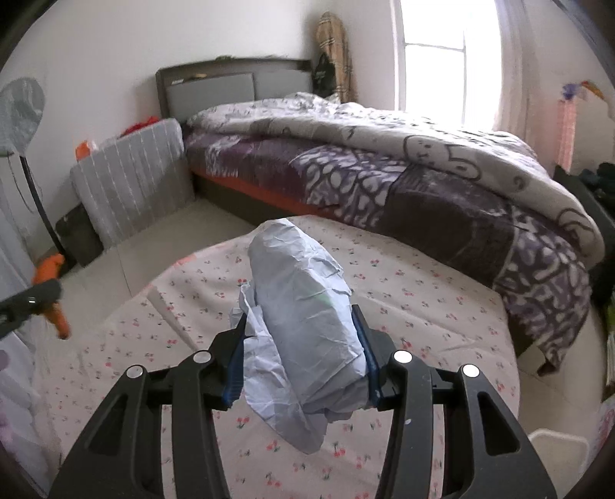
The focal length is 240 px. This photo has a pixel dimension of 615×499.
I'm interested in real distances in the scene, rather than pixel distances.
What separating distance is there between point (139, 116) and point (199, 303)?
1.565 meters

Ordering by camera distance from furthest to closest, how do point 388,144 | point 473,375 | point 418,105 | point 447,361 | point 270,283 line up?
point 418,105 > point 388,144 > point 447,361 > point 270,283 > point 473,375

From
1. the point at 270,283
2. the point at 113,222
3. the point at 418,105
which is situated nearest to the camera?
the point at 270,283

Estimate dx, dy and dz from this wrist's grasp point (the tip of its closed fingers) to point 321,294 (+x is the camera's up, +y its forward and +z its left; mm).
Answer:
(19, -30, -7)

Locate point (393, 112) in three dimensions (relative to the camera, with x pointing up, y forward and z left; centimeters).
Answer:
(101.4, 137.6, -64.5)

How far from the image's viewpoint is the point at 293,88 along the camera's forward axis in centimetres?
175.7

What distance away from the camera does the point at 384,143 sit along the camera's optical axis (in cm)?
55.0

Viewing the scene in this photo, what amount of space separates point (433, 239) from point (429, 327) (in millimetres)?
197

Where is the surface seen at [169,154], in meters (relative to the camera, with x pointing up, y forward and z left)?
(0.533, 1.036, 0.707)

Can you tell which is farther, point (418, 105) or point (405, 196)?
point (418, 105)

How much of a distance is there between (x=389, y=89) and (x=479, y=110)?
96.7 centimetres

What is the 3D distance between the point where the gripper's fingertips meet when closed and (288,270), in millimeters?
37

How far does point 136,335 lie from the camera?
11.40 inches

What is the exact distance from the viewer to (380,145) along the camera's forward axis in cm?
56.1

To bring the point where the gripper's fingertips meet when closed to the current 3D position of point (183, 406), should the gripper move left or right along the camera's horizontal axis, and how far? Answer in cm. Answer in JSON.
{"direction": "left", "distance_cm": 3.4}

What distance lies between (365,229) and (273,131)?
601 millimetres

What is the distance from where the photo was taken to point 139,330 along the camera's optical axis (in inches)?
11.66

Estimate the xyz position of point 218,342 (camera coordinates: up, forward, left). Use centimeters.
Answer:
(-3.4, 8.4, 3.3)

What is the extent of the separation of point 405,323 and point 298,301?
237mm

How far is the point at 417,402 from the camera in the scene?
0.052m

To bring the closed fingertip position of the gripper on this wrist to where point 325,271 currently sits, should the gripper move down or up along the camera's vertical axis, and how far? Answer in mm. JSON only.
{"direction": "up", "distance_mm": 28}

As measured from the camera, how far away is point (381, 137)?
557mm

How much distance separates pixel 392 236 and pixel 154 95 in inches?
67.33

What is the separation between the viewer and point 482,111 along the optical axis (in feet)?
4.630

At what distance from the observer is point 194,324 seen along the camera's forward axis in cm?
30.6

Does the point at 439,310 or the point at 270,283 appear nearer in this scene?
the point at 270,283
